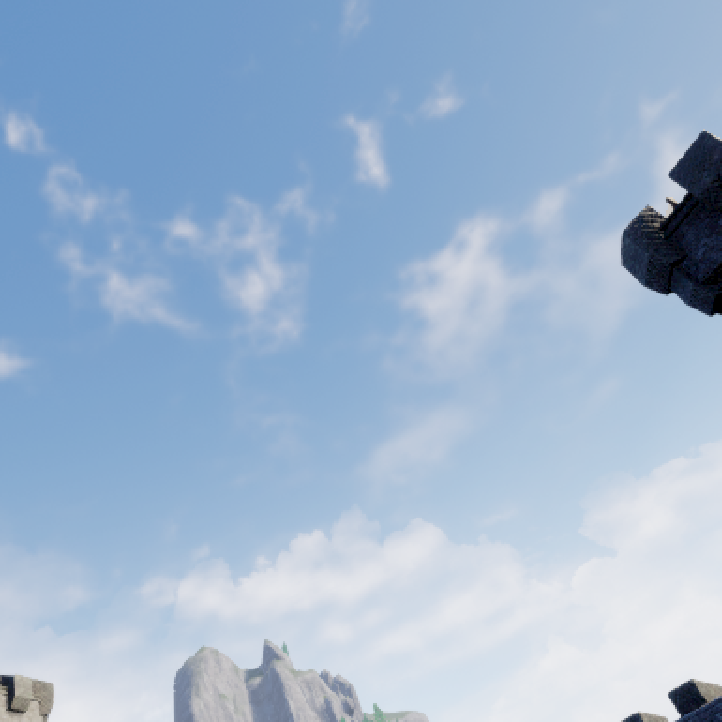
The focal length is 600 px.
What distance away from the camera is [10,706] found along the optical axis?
3414cm

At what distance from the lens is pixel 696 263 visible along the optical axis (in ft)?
52.9

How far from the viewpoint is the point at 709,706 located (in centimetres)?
1829

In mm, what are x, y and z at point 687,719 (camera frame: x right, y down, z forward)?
(10099, 11076, 18805)

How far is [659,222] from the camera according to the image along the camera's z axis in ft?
56.6

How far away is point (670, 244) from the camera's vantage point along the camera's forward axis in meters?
16.7

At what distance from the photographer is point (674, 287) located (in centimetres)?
1693

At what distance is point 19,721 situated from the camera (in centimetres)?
3459

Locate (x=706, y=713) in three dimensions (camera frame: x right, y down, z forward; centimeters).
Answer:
(1043, 1065, 1837)

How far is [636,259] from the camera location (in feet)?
57.1

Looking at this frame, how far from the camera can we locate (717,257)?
1570 centimetres
